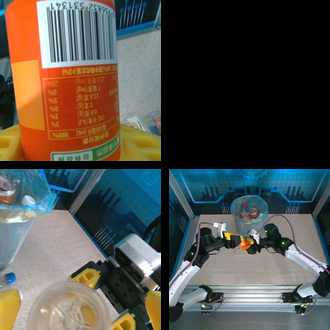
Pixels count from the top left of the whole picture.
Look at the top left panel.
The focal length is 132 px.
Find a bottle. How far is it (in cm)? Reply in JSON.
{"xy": [63, 67], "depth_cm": 4.7}
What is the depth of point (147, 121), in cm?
31.6
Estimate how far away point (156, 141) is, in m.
0.069
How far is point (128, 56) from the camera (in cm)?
52.9
